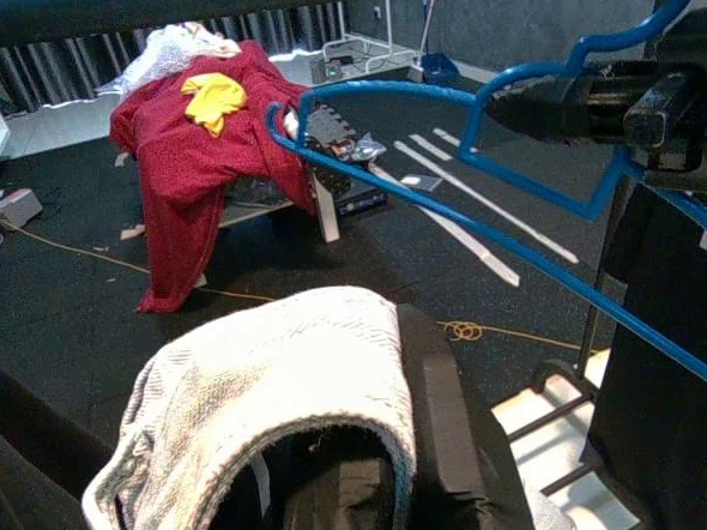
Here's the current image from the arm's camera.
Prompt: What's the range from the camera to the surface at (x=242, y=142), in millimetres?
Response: The range from the camera to the surface at (x=242, y=142) is 1243 millimetres.

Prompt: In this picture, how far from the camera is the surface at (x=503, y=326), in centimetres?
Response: The depth of the surface at (x=503, y=326) is 119.7 centimetres.

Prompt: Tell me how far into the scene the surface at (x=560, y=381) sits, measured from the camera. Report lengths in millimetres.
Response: Seen from the camera, the surface at (x=560, y=381) lies at a depth of 1060 millimetres.

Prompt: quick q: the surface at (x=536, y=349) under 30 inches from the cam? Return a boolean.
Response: False

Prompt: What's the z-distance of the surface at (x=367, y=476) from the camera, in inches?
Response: The camera sees the surface at (x=367, y=476) at a depth of 2.4 inches.

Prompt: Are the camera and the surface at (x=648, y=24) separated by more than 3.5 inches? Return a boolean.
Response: True

